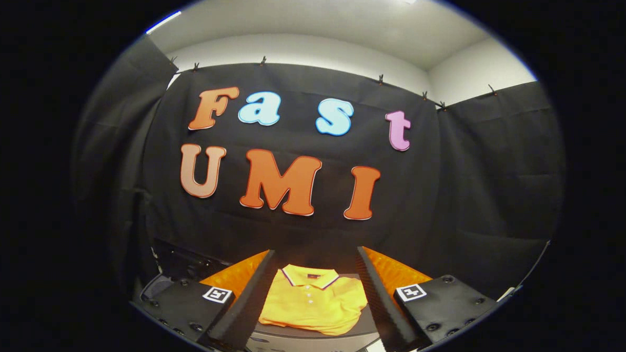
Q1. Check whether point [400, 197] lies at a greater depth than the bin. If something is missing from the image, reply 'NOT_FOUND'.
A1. NOT_FOUND

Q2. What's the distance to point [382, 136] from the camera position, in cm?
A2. 102.6 centimeters.

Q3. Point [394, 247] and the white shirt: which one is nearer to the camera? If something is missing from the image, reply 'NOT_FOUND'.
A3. NOT_FOUND

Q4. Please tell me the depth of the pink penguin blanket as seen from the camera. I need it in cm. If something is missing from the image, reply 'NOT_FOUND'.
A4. NOT_FOUND

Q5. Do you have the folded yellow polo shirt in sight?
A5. Yep.

